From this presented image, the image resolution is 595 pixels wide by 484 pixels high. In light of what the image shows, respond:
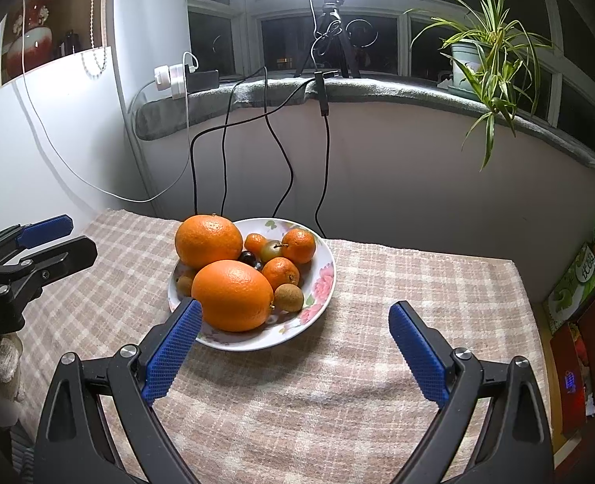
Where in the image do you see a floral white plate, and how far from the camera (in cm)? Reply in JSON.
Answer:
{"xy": [323, 284], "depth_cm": 22.9}

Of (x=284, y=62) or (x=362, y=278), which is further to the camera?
(x=284, y=62)

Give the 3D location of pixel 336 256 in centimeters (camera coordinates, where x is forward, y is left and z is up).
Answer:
(29.6, -4.8, -1.8)

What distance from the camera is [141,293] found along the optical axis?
0.854 feet

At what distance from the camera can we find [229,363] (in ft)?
0.65

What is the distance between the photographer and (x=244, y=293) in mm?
185

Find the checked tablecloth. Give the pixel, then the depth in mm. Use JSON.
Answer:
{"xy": [409, 269], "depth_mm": 269}

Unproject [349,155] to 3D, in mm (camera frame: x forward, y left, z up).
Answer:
(370, -85, 140)

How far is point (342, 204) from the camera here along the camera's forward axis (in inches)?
17.02

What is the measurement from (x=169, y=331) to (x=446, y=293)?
27.1 centimetres

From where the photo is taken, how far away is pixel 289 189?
0.44 meters

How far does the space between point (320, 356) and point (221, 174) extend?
0.40 metres

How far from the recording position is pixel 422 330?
0.08m

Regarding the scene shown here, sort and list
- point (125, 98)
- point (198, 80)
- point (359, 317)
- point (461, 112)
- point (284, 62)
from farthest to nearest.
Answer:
point (284, 62)
point (125, 98)
point (198, 80)
point (461, 112)
point (359, 317)

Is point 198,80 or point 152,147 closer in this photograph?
point 198,80

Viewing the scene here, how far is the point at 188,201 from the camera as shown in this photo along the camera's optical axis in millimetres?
541

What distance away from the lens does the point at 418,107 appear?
0.28m

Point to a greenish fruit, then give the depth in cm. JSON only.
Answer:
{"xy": [271, 251], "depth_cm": 26.4}

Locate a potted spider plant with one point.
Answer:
(484, 57)

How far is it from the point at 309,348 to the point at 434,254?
0.680ft

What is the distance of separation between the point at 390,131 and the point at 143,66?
621 millimetres

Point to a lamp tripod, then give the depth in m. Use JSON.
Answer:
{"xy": [331, 33], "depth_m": 0.294}
